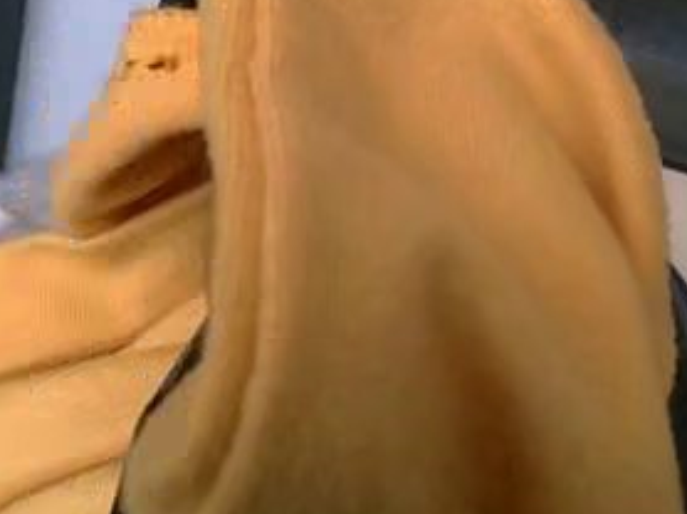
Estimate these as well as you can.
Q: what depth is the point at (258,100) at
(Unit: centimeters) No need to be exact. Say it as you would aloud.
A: six centimetres
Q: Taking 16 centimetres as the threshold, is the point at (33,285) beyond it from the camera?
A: no
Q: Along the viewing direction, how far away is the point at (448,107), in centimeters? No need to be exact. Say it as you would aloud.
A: six centimetres
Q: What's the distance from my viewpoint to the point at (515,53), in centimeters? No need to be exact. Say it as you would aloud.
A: seven centimetres
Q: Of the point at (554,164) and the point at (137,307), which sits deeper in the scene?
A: the point at (137,307)
